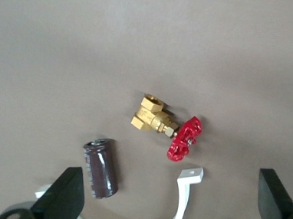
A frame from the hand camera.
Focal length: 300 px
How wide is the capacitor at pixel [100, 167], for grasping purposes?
33 millimeters

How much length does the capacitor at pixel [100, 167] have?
65 millimeters

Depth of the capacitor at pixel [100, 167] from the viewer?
332 millimeters

